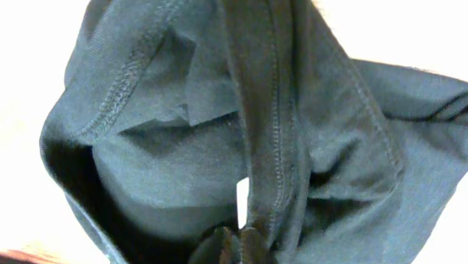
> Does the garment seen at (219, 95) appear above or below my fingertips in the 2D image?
Above
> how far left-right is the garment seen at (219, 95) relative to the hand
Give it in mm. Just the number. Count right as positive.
-7
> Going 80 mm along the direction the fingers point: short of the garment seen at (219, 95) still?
No
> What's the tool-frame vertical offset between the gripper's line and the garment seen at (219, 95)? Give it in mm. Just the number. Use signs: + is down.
-40
